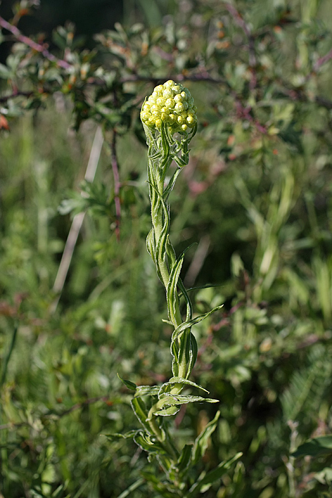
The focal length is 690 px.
Q1. Estimate how far the narrow green leaf at (x=174, y=289) lies from the brown twig at (x=116, y=184) in the physical scene. Reply in plain English.
A1. roughly 0.138 meters

Q2. Under 0.7 meters from the camera, the brown twig at (x=116, y=184)?
A2. Yes

Q3. What's the camera's distance to the narrow green leaf at (x=174, y=289)? Reply in plain English.
A3. The camera is 0.360 meters from the narrow green leaf at (x=174, y=289).

Q4. camera distance: the bud cluster dome at (x=170, y=107) less than the lanceolate leaf at (x=203, y=440)?
A4. Yes

Q5. closer one? the point at (x=128, y=352) / the point at (x=84, y=190)
Reply in plain English.
A5. The point at (x=84, y=190) is closest.

Q6. How far does the camera sit from the point at (x=107, y=91)? Reply in plain English.
A6. It's roughly 0.477 meters from the lens.

Q7. the point at (x=169, y=60) further than 1.3 meters from cam
A7. No

